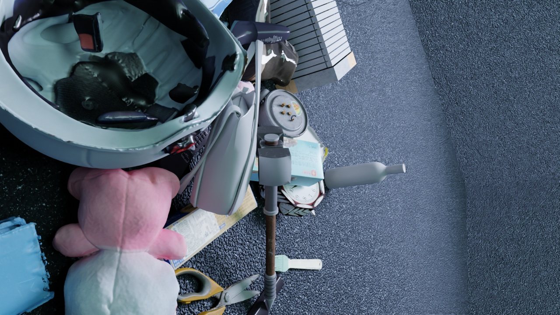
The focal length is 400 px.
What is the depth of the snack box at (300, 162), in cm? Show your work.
Endpoints: (253, 167), (323, 174)
Actual size ≈ 12.9 cm
Size in the image = sqrt((323 - 253)^2 + (174 - 167)^2) = 70 px
Distance from the camera = focal length * actual size / size in the image = 400 * 12.9 / 70 = 73.7 cm
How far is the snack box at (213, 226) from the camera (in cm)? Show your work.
Endpoints: (166, 261), (253, 193)
Actual size ≈ 16.2 cm
Size in the image = sqrt((253 - 166)^2 + (261 - 193)^2) = 110 px
Distance from the camera = focal length * actual size / size in the image = 400 * 16.2 / 110 = 58.9 cm
